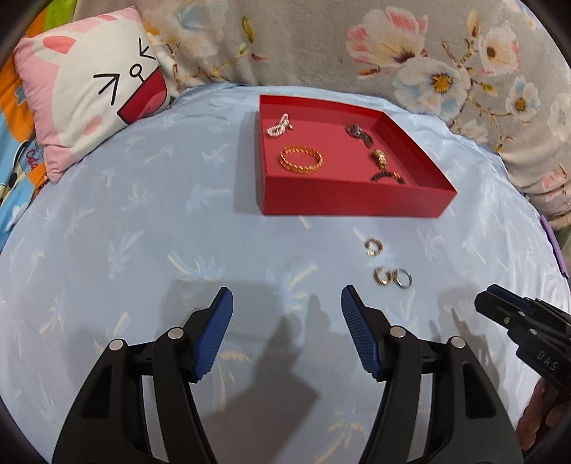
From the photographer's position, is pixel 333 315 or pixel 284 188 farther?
pixel 284 188

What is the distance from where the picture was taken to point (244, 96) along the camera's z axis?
14.89 inches

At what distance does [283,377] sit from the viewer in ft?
0.410

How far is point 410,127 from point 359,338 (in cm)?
48.2

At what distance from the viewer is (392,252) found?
0.205 m

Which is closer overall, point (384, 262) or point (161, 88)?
point (384, 262)

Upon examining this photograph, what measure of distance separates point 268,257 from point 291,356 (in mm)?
84

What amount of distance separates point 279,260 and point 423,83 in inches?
22.05

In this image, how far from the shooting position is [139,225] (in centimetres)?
18.6

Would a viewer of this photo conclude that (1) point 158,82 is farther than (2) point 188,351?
Yes

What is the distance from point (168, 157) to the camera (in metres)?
0.261

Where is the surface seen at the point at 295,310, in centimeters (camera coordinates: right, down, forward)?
(0.7, 5.9, 15.8)

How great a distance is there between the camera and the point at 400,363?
0.185 feet

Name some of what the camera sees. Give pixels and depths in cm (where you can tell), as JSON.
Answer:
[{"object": "red tray", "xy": [353, 205], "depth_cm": 21.5}, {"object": "floral grey blanket", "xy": [392, 46]}, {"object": "dark watch", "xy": [358, 132], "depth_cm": 34.7}, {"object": "gold bangle", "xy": [300, 159]}, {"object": "pearl bracelet", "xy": [279, 125]}, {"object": "black bead bracelet", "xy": [387, 174]}]

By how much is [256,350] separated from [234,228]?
0.361ft

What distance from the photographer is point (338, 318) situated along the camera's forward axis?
157 mm

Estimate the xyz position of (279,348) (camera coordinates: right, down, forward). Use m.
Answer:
(-0.004, 0.082, 0.138)

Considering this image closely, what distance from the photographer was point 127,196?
20.8 cm
